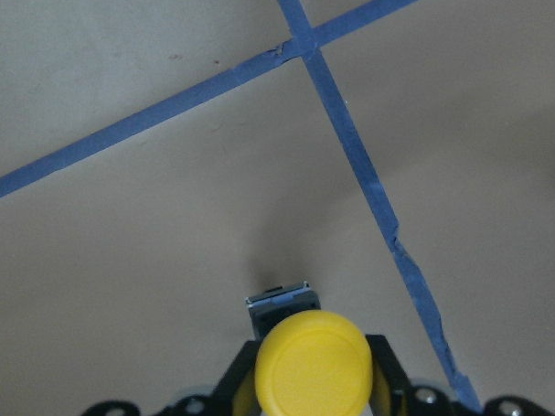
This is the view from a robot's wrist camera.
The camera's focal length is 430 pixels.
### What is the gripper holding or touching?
It seems to be holding a round yellow object.

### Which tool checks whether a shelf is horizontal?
A spirit level

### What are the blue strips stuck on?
A plain greyish surface.

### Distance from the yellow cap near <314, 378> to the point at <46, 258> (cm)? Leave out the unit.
16.8

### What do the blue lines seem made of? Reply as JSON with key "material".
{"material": "tape"}

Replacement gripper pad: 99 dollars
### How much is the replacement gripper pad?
99 dollars

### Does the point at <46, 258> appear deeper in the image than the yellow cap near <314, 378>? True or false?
True.

